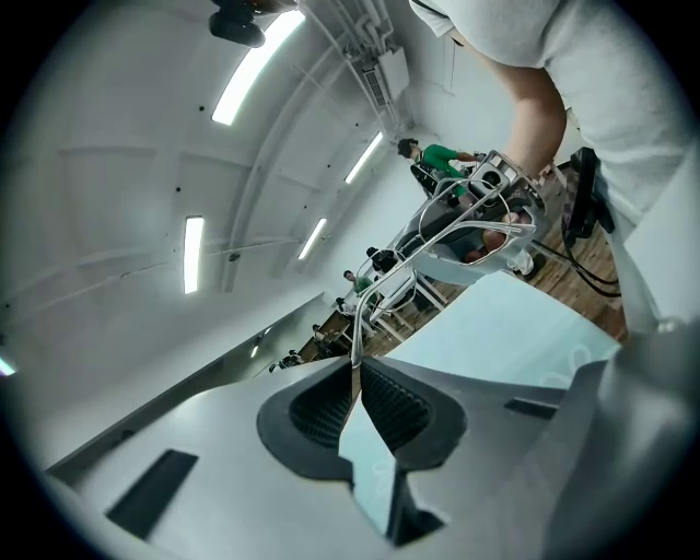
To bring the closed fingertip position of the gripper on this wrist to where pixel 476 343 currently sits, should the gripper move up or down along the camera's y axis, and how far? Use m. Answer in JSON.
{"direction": "down", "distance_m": 0.140}

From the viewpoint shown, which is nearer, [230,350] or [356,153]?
[230,350]

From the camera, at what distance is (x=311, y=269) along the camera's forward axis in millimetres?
5668

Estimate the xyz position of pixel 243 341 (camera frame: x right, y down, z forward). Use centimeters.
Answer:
(-216.7, 126.4, 280.0)

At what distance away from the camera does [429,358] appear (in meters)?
0.538

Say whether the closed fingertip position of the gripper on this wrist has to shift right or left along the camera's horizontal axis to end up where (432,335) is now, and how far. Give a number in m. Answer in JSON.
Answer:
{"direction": "right", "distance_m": 0.329}

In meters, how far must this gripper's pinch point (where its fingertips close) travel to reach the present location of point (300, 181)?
3.745

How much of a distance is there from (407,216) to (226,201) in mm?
4331

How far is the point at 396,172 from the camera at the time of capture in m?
4.273

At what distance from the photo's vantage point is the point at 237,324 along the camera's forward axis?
295.1 centimetres

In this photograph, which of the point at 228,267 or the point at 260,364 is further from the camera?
the point at 260,364

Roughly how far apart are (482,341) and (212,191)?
3.165 meters

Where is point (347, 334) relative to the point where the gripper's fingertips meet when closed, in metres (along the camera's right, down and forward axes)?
(-0.206, 1.798, 5.161)

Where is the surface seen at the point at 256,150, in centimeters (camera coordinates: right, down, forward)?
(-144.9, -191.3, 190.6)

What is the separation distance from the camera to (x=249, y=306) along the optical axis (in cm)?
341.8

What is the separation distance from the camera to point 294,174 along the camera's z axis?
283.2cm

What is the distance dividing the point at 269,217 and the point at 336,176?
6.392ft

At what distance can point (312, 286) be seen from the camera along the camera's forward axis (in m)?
5.461

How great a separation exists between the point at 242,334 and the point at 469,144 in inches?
273.15

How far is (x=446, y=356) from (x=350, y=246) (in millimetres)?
4874

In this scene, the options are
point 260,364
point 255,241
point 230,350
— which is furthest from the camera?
point 260,364

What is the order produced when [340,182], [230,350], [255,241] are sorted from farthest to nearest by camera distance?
[340,182], [255,241], [230,350]

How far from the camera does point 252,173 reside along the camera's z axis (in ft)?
6.645

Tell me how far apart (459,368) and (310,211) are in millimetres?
4440

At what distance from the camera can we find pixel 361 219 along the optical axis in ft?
16.076

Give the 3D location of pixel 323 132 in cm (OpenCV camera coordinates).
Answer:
(-56.6, -273.2, 250.2)

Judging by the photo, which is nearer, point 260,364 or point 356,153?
point 356,153
